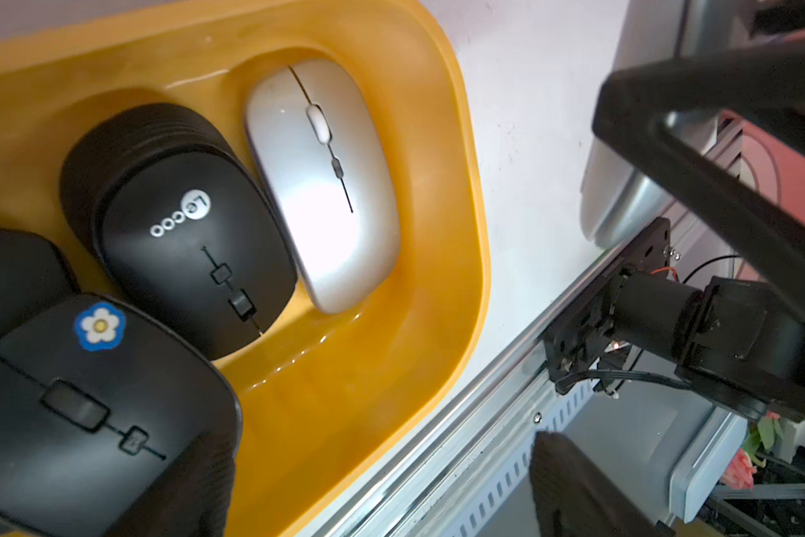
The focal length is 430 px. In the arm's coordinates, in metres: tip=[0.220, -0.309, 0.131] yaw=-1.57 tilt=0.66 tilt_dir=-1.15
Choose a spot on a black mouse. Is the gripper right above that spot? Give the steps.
Black mouse: pixel (81, 403)
Spot straight below the gripper: (243, 309)
Offset right in the image ≈ -0.054 m
Offset up in the image ≈ -0.004 m
Image right, in the arm's axes = (cos(yaw), sin(yaw)) = (cos(-1.57), sin(-1.57)) = (0.001, -1.000)
Image up, in the arm's axes = (-sin(yaw), cos(yaw)) = (1.000, 0.001)
Move = offset right · image right + offset up · image up = -0.054 · (0.001, -1.000) + (-0.004) · (1.000, 0.001) = (-0.004, 0.054) m
Goal = tip + move = (0.220, -0.309) + (-0.004, 0.054) = (0.216, -0.255) m
Distance to move = √((-0.004)² + 0.054²) = 0.054 m
Lined up (within 0.02 m)? 0.054 ≥ 0.02, so no
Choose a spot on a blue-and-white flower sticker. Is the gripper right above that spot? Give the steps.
Blue-and-white flower sticker: pixel (103, 321)
Spot straight below the gripper: (243, 309)
Offset right in the image ≈ -0.046 m
Offset up in the image ≈ 0.015 m (measured parallel to the ground, though from here the point appears below the landing spot)
Image right, in the arm's axes = (cos(yaw), sin(yaw)) = (cos(-1.57), sin(-1.57)) = (0.001, -1.000)
Image up, in the arm's axes = (-sin(yaw), cos(yaw)) = (1.000, 0.001)
Move = offset right · image right + offset up · image up = -0.046 · (0.001, -1.000) + 0.015 · (1.000, 0.001) = (0.015, 0.046) m
Goal = tip + move = (0.220, -0.309) + (0.015, 0.046) = (0.235, -0.263) m
Distance to move = √(0.015² + 0.046²) = 0.048 m
Lined up (within 0.02 m)? 0.048 ≥ 0.02, so no
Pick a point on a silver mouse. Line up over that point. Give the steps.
Silver mouse: pixel (315, 140)
Spot straight below the gripper: (243, 309)
Offset right in the image ≈ 0.034 m
Offset up in the image ≈ 0.060 m
Image right, in the arm's axes = (cos(yaw), sin(yaw)) = (cos(-1.57), sin(-1.57)) = (0.001, -1.000)
Image up, in the arm's axes = (-sin(yaw), cos(yaw)) = (1.000, 0.001)
Move = offset right · image right + offset up · image up = 0.034 · (0.001, -1.000) + 0.060 · (1.000, 0.001) = (0.060, -0.034) m
Goal = tip + move = (0.220, -0.309) + (0.060, -0.034) = (0.280, -0.343) m
Distance to move = √(0.060² + (-0.034)²) = 0.069 m
Lined up before moving (within 0.02 m)? 0.069 ≥ 0.02, so no
